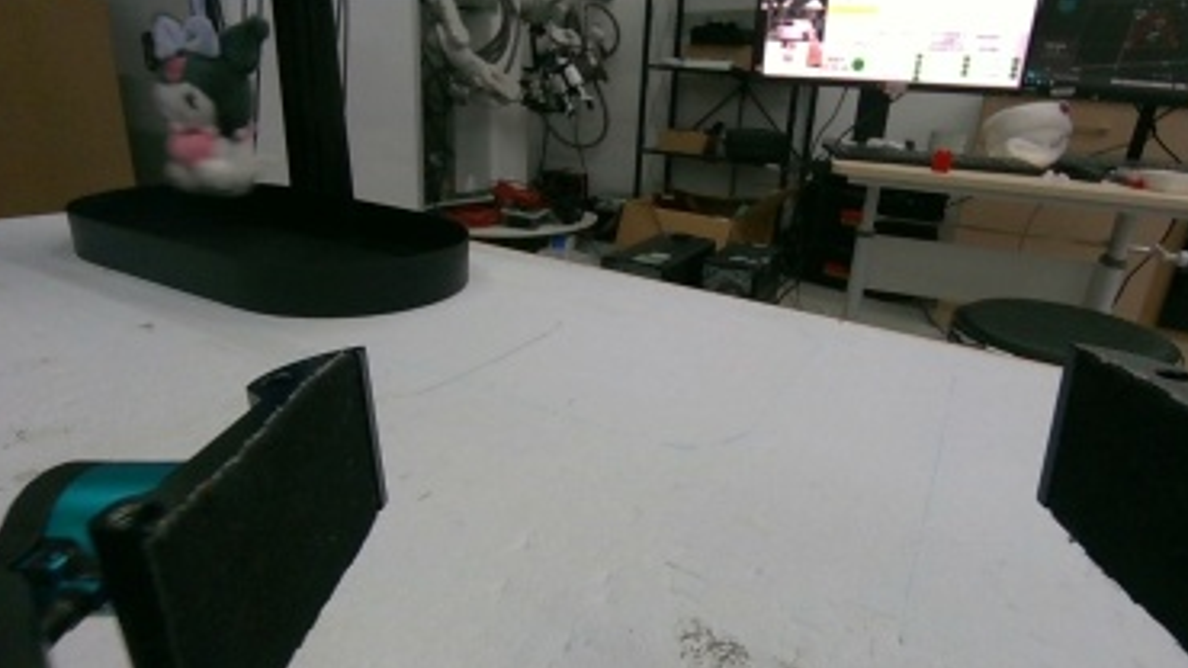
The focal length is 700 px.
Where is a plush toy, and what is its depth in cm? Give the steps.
Position in the image: (207, 62)
Opposite edges: (210, 24), (210, 191)
Size in the image = 191 - 24 = 167 px
True size: about 11.4 cm
Distance from the camera = focal length * true size / size in the image = 700 * 11.4 / 167 = 47.8 cm
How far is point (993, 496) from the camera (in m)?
0.250
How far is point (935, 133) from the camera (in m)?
2.998
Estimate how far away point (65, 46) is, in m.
1.715
